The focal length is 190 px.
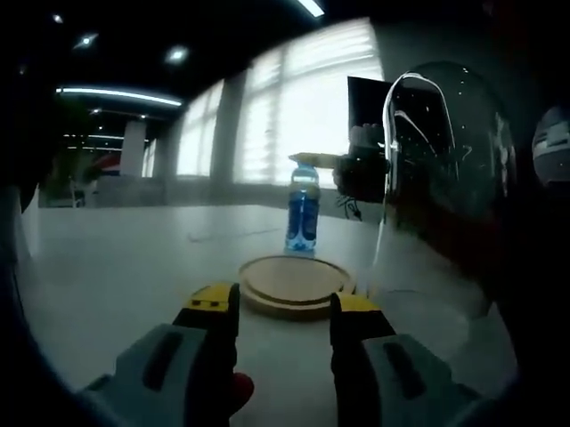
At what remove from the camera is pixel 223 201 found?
2587 mm

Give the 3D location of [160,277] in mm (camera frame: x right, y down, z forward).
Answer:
(-191, 104, 217)

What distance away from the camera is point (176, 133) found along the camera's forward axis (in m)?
3.900

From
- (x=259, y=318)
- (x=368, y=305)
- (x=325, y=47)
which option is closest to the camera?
(x=368, y=305)

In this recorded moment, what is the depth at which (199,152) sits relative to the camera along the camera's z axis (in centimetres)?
310.7

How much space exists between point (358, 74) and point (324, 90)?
0.372 m

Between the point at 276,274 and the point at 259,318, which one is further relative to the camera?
the point at 276,274

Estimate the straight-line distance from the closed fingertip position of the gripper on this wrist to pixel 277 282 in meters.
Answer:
0.124

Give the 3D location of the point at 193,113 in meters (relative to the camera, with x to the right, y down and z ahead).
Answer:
(-2.101, -2.051, 3.374)

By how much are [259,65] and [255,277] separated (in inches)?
115.10

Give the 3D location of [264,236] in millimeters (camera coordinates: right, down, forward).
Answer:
(-73, 83, 530)

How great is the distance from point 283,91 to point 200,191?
1.524 meters

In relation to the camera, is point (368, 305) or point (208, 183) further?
point (208, 183)

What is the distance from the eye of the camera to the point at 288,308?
7.06 inches

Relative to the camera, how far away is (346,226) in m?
0.759

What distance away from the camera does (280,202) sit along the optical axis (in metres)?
1.894

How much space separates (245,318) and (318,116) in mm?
1723

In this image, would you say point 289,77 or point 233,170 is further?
point 233,170

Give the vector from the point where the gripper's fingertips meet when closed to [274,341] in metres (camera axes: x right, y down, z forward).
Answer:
(-0.011, 0.072, 0.016)

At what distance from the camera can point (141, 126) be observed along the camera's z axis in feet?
10.999

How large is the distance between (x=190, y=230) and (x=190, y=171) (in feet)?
11.121

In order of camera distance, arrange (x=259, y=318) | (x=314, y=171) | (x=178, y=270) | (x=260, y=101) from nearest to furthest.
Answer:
(x=259, y=318)
(x=178, y=270)
(x=314, y=171)
(x=260, y=101)

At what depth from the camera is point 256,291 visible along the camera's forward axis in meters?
0.209

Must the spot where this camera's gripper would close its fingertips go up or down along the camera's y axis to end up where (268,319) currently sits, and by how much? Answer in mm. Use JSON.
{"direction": "down", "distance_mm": 69}

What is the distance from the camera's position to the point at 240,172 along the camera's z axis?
2.312m

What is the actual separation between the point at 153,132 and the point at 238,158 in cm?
367.2

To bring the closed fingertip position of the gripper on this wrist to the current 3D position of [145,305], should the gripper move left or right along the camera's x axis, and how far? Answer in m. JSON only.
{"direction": "left", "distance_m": 0.161}
